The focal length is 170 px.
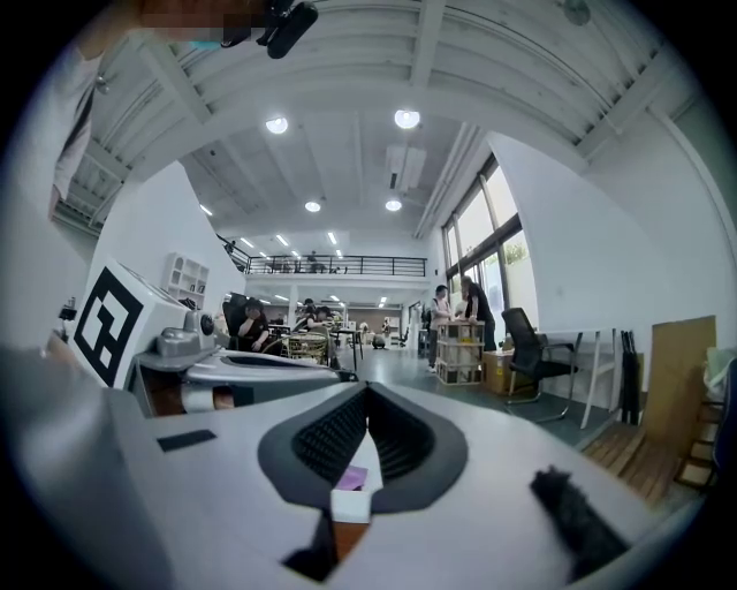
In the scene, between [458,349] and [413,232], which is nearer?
[458,349]

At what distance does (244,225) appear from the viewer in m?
6.199

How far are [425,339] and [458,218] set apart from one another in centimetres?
368.6

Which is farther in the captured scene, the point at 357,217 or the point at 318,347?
the point at 357,217

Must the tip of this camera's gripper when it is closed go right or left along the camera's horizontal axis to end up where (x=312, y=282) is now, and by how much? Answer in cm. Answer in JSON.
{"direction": "left", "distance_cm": 216.9}

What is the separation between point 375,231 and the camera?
6.747m

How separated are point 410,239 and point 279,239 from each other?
5.598 metres

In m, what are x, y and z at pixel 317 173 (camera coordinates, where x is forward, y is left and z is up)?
(4.750, 1.769, 3.972)

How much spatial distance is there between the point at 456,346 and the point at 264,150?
6.795 m

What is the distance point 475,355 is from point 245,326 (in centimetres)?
287.7

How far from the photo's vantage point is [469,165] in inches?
124.58

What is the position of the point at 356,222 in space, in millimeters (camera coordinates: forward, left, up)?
(6393, 615, 2864)

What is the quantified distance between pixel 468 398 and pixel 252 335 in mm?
2484

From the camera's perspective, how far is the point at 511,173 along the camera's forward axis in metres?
2.009

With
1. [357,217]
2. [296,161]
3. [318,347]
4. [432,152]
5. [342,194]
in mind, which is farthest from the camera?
[357,217]

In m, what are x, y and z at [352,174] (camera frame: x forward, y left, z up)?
(4.790, 0.610, 3.859)

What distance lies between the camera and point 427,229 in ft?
20.202

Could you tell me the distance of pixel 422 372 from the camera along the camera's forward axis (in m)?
2.852

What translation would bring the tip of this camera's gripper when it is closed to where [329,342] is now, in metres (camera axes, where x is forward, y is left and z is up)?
(2.112, 0.554, -0.556)

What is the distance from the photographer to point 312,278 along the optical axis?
613.5 cm

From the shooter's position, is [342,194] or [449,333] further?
[342,194]

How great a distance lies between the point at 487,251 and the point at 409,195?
3362 mm

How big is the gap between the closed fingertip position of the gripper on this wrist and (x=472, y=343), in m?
2.529

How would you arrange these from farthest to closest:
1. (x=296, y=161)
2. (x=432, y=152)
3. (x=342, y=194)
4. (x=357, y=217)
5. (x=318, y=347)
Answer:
1. (x=357, y=217)
2. (x=342, y=194)
3. (x=296, y=161)
4. (x=432, y=152)
5. (x=318, y=347)

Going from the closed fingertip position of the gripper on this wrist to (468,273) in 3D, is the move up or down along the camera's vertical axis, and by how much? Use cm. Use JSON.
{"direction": "up", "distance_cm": 66.3}

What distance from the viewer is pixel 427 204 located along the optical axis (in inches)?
198.69

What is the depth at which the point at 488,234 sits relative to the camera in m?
3.253
